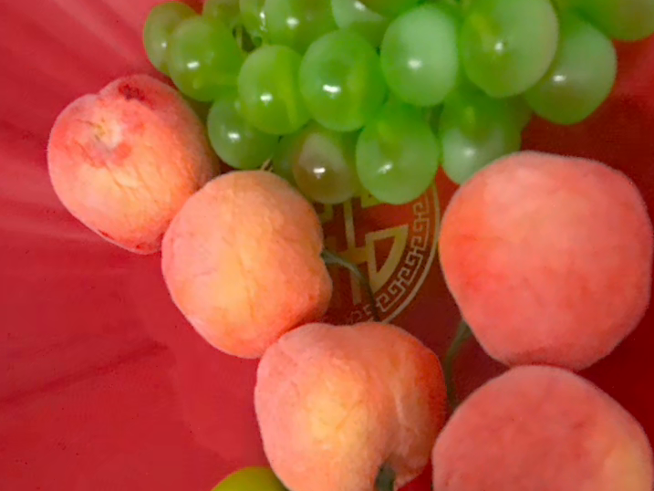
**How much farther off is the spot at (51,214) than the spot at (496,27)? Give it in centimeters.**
~7.7 cm

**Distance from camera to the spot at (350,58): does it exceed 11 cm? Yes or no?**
yes

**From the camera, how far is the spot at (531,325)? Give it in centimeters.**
~11.0 cm

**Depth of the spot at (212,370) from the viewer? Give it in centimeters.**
~17.7 cm

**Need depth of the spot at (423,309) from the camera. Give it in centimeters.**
~15.7 cm

